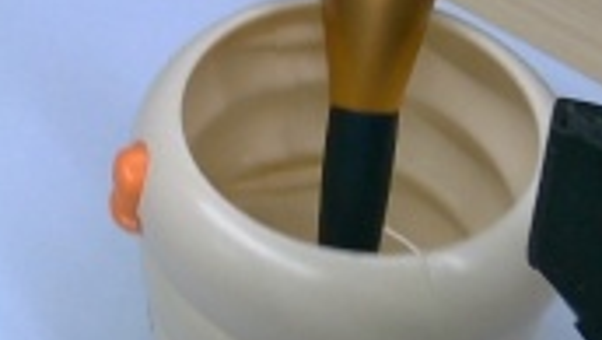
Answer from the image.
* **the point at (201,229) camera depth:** 0.155 metres
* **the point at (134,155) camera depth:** 0.168 metres
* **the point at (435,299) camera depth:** 0.154 metres
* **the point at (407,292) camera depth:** 0.152 metres
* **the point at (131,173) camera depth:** 0.167 metres
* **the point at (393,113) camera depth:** 0.189 metres
